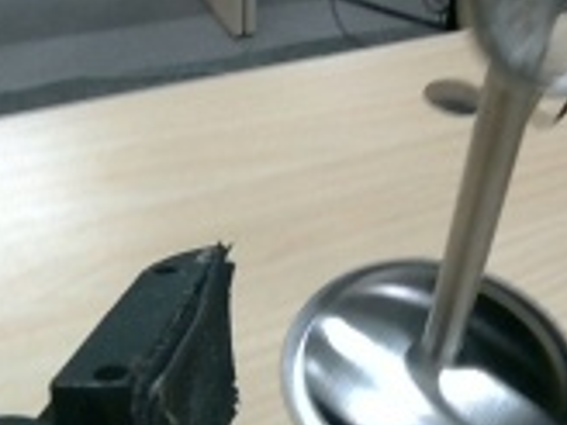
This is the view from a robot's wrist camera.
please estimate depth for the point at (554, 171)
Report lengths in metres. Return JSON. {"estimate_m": 0.489}
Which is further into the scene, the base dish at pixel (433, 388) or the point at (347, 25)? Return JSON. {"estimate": "point at (347, 25)"}
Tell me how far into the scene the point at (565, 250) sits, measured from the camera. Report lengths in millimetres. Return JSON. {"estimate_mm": 431}
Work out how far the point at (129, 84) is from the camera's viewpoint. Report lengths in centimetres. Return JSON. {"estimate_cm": 170.9}
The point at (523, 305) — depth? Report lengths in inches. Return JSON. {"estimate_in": 15.0}
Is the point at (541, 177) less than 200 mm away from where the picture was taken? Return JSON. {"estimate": false}
